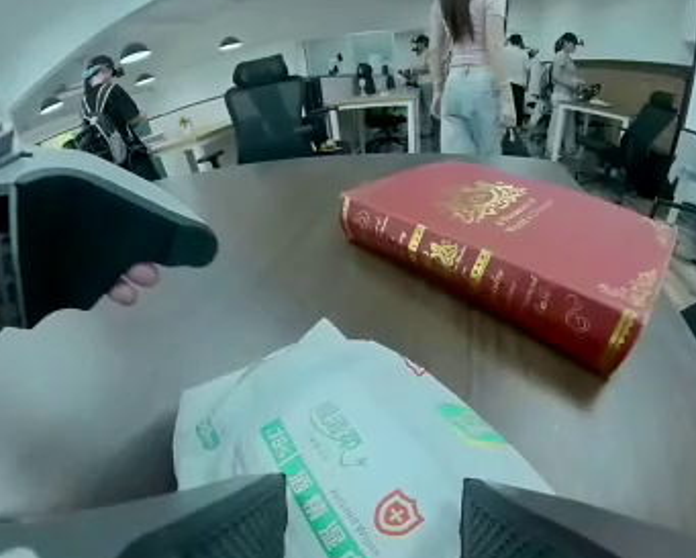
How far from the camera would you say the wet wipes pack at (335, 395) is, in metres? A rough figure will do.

0.13 metres.

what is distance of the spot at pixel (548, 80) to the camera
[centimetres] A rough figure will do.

316 centimetres.

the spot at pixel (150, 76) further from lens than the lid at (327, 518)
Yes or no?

Yes.

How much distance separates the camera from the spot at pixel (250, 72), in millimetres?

1811 millimetres.

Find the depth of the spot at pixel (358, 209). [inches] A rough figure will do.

12 inches.

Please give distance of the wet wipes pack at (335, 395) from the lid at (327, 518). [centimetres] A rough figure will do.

6 centimetres.

